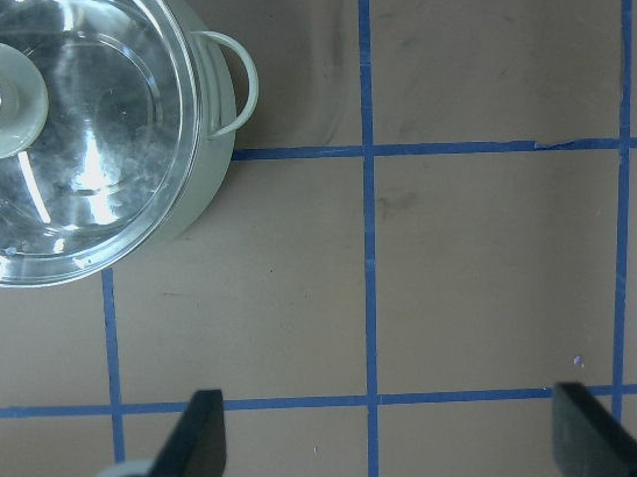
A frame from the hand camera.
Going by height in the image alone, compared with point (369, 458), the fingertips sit higher.
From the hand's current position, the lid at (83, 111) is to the left.
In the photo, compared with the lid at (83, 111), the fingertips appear lower.
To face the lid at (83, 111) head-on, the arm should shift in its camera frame up.
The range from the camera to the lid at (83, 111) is 36 cm.
